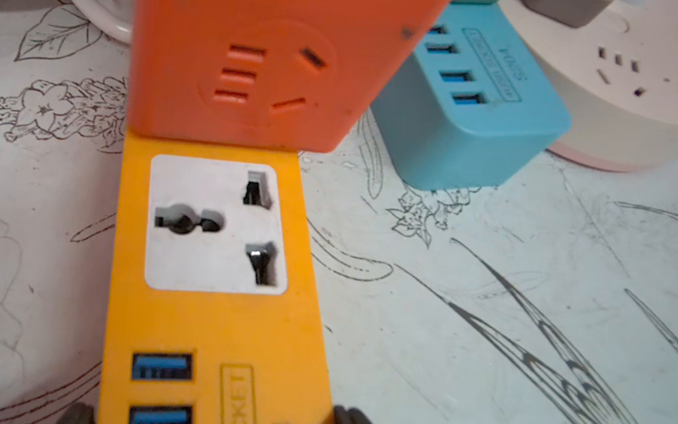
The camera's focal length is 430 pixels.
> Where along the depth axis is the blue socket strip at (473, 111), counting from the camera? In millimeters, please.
Estimated at 150 mm.
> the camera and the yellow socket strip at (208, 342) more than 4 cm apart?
Yes.
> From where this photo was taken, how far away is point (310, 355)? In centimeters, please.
Roughly 9.2 cm from the viewpoint.
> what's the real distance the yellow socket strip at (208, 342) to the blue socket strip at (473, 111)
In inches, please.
I'd say 4.3 in.
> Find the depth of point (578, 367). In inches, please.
Approximately 6.3 in.
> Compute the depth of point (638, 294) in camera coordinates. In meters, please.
Approximately 0.184 m.
